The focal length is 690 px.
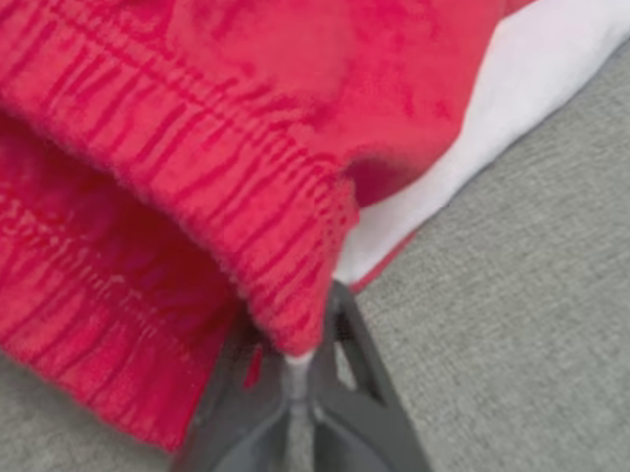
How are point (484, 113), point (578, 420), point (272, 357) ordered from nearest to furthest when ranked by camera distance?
point (272, 357) < point (578, 420) < point (484, 113)

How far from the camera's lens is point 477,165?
149 mm

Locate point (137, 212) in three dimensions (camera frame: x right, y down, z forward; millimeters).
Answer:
(-25, -3, 100)

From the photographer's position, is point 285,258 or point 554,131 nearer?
point 285,258

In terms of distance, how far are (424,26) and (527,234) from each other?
0.158 ft

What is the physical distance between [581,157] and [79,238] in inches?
4.61

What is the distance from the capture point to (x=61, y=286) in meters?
0.10

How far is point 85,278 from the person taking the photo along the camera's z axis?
0.320 ft

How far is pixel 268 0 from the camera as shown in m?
0.12

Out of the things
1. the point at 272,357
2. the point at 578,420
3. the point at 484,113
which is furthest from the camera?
the point at 484,113

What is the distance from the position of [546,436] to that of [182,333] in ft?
0.22

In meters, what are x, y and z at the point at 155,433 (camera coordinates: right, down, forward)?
(-0.023, 0.028, 0.101)

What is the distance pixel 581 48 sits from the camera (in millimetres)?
175

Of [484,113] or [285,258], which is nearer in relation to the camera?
[285,258]

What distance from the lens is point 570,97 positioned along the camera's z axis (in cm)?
17.3

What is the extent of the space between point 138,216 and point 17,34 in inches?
1.14

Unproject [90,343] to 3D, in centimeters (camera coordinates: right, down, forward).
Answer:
(-3.1, 1.5, 9.8)

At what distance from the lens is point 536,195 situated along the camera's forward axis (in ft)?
0.50

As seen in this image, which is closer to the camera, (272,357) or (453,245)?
(272,357)

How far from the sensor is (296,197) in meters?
0.09

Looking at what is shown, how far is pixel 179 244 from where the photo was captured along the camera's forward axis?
4.00 inches

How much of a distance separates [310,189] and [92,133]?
2.9cm

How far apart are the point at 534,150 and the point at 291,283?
0.09 metres
